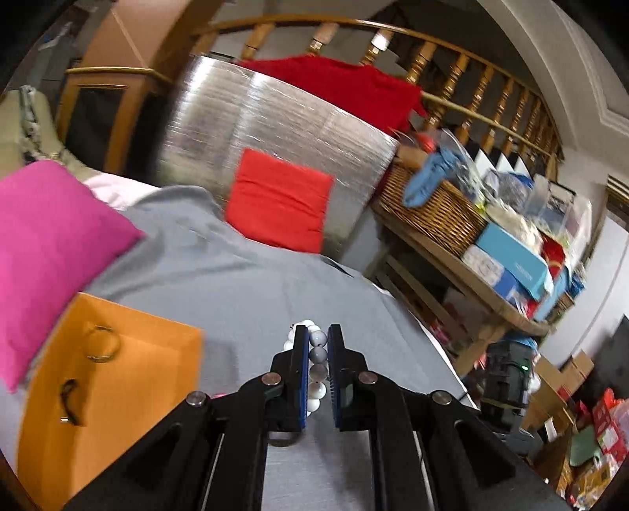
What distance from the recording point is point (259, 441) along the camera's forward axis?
0.052 m

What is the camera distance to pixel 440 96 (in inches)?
38.13

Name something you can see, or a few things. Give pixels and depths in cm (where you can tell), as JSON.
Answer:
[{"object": "red cushion", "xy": [279, 201], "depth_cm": 89.0}, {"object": "orange box", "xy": [118, 389]}, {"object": "wicker basket", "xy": [436, 208], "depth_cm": 75.4}, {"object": "pink cushion", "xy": [51, 252]}, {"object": "silver foil panel", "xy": [283, 130], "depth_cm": 87.6}]

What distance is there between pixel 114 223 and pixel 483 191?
111.2 centimetres

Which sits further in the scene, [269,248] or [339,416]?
[269,248]

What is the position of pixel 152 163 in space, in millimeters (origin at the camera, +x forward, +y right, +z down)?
(797, -697, -459)

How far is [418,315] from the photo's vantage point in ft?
3.523

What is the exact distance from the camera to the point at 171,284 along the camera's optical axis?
1.361 feet

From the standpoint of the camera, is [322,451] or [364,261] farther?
[364,261]

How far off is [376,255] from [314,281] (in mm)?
724

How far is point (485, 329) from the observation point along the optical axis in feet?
2.066

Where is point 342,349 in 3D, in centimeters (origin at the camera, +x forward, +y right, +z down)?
(9.8, 1.2, 3.4)

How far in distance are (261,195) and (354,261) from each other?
0.662 meters

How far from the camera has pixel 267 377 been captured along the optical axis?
0.080 metres

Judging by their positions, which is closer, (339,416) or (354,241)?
(339,416)

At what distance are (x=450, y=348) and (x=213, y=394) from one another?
92.7 cm

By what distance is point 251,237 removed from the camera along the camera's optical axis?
80.8cm

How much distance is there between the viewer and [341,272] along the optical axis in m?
0.846
